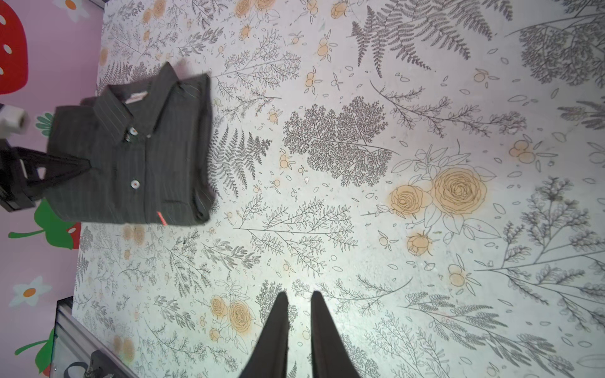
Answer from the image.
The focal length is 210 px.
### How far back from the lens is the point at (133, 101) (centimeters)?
~35.9 cm

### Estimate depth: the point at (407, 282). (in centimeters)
~20.0 cm

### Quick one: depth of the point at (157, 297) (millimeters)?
~369 mm

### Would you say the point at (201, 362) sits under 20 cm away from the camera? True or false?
False

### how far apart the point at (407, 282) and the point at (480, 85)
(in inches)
~7.0 in

